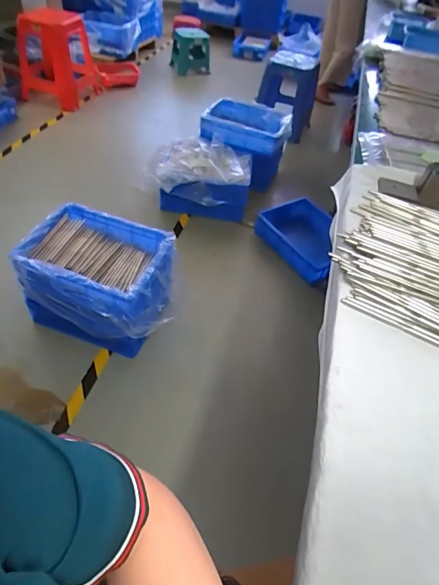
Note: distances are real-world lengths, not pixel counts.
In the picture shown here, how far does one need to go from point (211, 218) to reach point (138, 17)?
1571mm

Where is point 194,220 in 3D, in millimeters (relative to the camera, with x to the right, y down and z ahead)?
(-118, -336, 1766)

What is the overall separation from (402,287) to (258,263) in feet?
3.670

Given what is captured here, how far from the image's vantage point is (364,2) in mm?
1925

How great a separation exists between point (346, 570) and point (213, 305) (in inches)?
47.84

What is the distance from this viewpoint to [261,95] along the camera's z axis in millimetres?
2315

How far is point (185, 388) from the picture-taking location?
134.1 centimetres

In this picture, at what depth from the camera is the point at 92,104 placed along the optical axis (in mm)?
2175

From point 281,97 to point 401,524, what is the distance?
2.296 meters

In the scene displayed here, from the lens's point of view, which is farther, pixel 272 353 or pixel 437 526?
pixel 272 353

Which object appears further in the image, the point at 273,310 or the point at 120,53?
the point at 120,53

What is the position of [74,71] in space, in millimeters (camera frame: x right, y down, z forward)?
(-831, -1273, 2155)

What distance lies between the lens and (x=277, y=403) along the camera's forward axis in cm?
130.0

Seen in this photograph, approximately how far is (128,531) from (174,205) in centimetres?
156.4

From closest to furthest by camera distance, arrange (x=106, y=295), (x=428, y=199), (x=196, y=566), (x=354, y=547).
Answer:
(x=196, y=566) → (x=354, y=547) → (x=428, y=199) → (x=106, y=295)

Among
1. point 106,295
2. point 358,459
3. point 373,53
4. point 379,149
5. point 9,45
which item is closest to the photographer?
point 358,459

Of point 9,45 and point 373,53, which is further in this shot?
point 9,45

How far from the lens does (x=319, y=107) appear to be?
2.450m

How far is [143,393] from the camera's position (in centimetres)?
132.2

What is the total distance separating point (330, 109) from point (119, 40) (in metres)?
1.372

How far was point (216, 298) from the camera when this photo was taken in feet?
5.153

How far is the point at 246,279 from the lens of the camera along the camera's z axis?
164.4 centimetres

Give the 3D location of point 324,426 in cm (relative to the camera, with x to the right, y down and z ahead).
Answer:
(11.4, 14.3, 44.2)
